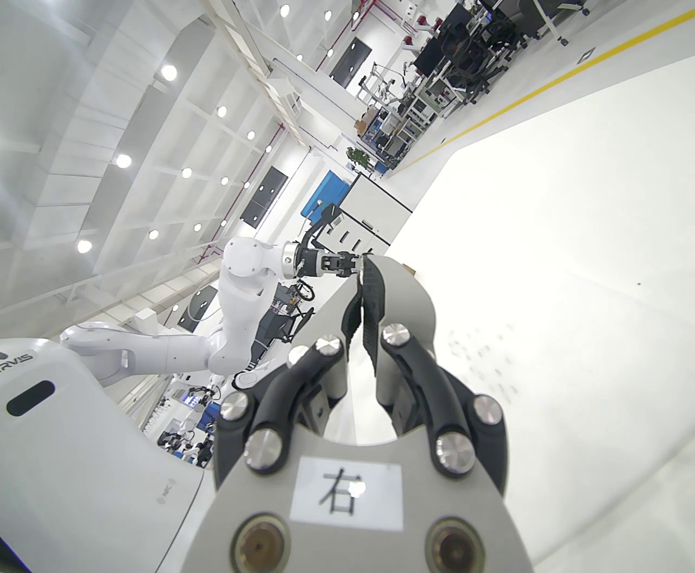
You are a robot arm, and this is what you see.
In this image, the depth of the spot at pixel (376, 240) is roughly 8 feet.
In this image, the depth of the spot at pixel (377, 422) is roughly 1 foot.
The estimated depth of the spot at pixel (245, 98) from the camera is 16 feet.
The distance from the camera to the spot at pixel (510, 76) is 10 feet.
Of the spot at pixel (284, 168) and the spot at pixel (103, 331), the more remote from the camera is the spot at pixel (284, 168).
The depth at the spot at pixel (173, 86) is 11 feet.
